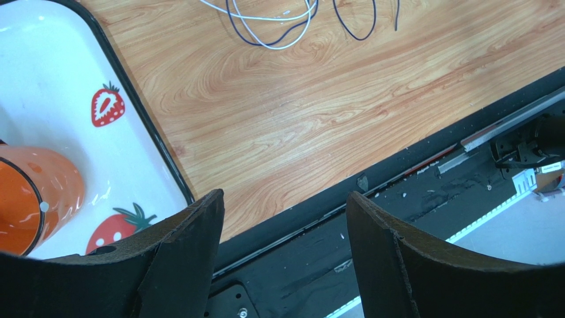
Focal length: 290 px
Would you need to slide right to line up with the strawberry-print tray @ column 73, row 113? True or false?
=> False
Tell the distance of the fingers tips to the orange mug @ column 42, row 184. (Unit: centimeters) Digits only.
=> 18.6
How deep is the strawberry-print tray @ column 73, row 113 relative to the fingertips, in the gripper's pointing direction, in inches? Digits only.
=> 5.0
